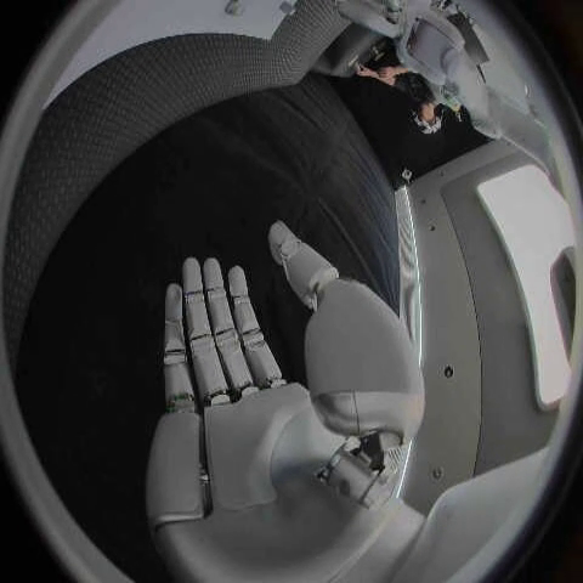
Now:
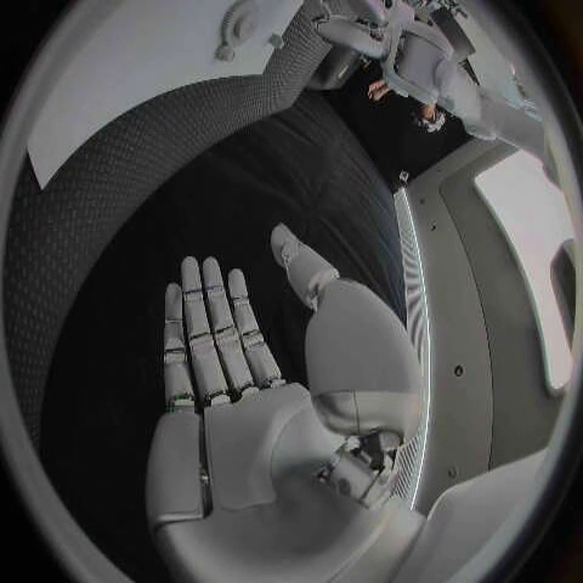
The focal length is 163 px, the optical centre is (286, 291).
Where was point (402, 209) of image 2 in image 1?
[402, 207]
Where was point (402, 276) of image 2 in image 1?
[398, 272]
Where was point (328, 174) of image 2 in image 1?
[330, 160]
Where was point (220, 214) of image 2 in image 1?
[217, 184]
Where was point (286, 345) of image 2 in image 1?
[276, 325]
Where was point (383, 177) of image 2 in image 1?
[385, 172]
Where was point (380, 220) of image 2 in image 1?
[380, 214]
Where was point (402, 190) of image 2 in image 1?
[404, 188]
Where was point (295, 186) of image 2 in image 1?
[296, 166]
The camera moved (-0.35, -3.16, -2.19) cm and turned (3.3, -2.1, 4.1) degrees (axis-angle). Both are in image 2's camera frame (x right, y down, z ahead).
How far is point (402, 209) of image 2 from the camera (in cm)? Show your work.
In image 1: (402, 207)
Lens distortion: too large to triangulate
Estimated depth ≈ 195.9 cm
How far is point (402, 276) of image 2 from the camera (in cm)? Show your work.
In image 1: (398, 272)
Lens distortion: too large to triangulate
Estimated depth ≈ 160.1 cm
